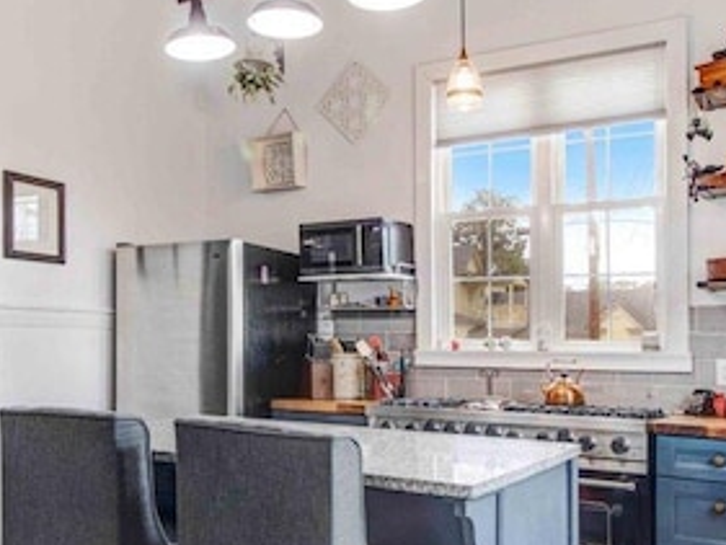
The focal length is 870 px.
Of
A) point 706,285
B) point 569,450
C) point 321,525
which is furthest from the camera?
point 706,285

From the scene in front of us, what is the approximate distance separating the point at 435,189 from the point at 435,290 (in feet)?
1.78

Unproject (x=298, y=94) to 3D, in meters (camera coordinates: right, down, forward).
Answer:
(-0.39, -1.03, 5.20)

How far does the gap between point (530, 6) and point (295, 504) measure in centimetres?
343

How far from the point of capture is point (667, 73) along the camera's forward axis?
13.6ft

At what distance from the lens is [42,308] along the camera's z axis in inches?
170

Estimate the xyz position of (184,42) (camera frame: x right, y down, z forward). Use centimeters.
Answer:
(-61, -78, 303)

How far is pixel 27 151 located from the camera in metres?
4.35

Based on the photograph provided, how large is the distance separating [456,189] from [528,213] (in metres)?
0.43

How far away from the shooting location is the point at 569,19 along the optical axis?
441 centimetres

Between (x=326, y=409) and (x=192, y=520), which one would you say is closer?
(x=192, y=520)

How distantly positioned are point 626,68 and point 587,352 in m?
1.36

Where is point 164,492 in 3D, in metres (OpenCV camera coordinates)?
(-0.62, 0.69, 2.62)

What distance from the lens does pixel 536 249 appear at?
452 centimetres

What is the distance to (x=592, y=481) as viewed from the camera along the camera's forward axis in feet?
11.2

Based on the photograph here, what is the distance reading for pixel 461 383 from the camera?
14.8 feet

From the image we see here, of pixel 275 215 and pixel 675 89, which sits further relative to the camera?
pixel 275 215

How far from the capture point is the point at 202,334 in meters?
4.36

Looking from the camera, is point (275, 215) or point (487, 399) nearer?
point (487, 399)

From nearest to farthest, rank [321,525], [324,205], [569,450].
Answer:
[321,525] → [569,450] → [324,205]

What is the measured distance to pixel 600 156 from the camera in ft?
14.4

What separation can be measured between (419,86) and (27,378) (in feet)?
8.37

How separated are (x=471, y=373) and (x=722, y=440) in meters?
1.49
